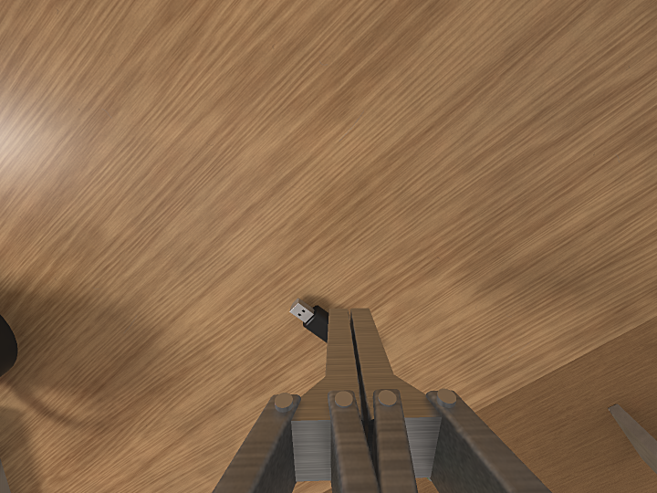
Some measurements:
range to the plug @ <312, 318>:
17 cm
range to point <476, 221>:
16 cm
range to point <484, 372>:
20 cm
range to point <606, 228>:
16 cm
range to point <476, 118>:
14 cm
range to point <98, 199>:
15 cm
